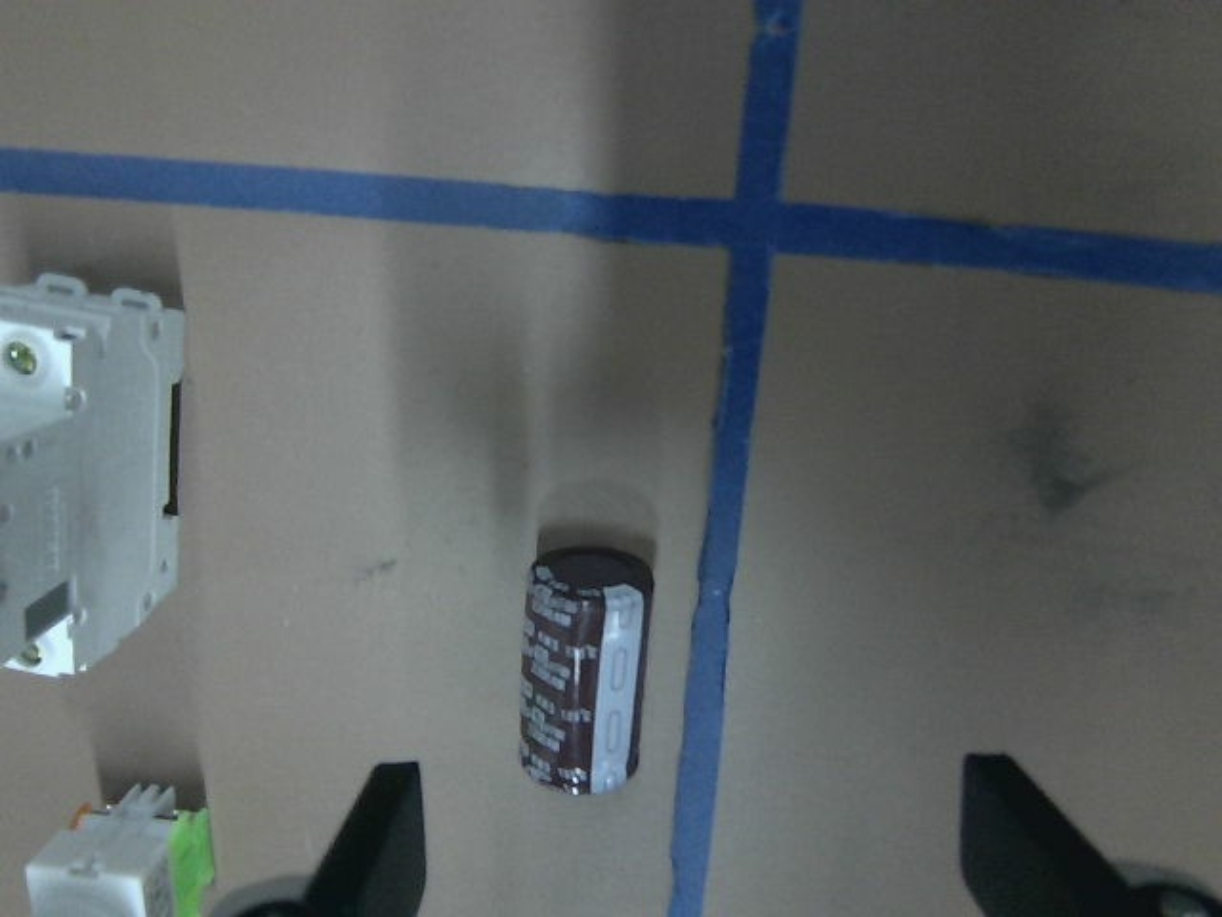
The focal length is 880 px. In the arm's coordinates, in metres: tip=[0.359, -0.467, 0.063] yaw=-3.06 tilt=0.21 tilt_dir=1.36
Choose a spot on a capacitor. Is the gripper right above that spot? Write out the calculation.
Capacitor: pixel (587, 593)
Going straight down, the gripper lands at: (681, 608)
Error right in the picture: about -0.022 m
Error up in the picture: about 0.016 m
Picture right, in the arm's axes = (cos(yaw), sin(yaw)) = (cos(-3.06), sin(-3.06)) = (-0.997, -0.082)
Picture up, in the arm's axes = (-sin(yaw), cos(yaw)) = (0.082, -0.997)
Move = error right * picture right + error up * picture up = -0.022 * (-0.997, -0.082) + 0.016 * (0.082, -0.997) = (0.023, -0.014) m
New position = tip + move = (0.359, -0.467) + (0.023, -0.014) = (0.382, -0.481) m
Distance to move = sqrt(0.023^2 + (-0.014)^2) = 0.027 m
Lined up (within 0.02 m)? 0.027 >= 0.02, so no
